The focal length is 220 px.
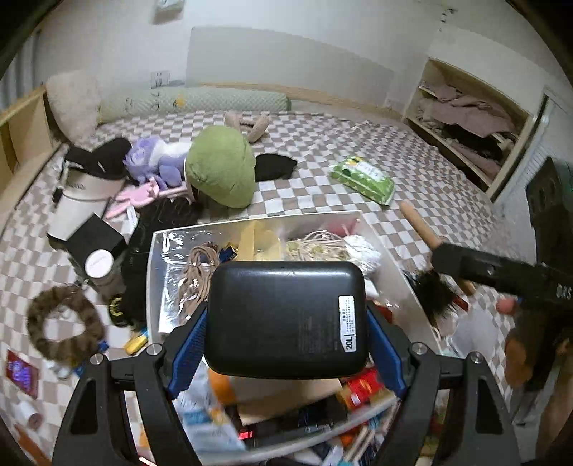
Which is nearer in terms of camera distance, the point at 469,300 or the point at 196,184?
the point at 196,184

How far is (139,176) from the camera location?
411 mm

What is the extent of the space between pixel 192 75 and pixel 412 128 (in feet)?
4.63

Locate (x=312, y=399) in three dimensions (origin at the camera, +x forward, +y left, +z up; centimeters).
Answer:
(15.9, -2.5, -13.6)

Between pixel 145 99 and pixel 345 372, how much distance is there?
106.7cm

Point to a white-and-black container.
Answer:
[82,199]

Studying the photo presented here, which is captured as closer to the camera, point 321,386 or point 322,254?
point 321,386

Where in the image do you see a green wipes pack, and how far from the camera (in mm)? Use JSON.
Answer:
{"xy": [362, 177], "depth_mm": 537}

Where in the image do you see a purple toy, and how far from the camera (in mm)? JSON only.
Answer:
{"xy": [158, 161], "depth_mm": 421}

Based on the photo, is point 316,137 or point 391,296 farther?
point 316,137

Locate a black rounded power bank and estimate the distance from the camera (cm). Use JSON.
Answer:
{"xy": [287, 317], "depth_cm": 9.3}

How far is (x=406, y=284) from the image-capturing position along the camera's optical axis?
26.1 cm

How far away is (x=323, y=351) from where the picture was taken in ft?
0.28

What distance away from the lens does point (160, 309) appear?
0.654 ft

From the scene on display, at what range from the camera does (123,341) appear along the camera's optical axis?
0.794ft

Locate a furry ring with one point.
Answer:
(61, 323)

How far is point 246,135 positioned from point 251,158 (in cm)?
27.5

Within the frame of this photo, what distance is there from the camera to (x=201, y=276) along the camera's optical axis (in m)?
0.23

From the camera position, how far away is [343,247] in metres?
0.29

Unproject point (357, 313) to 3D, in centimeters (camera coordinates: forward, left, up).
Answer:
(9.2, -3.3, -3.1)

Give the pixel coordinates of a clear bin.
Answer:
[390, 267]

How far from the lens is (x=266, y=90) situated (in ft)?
2.96

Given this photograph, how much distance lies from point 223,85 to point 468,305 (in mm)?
1255
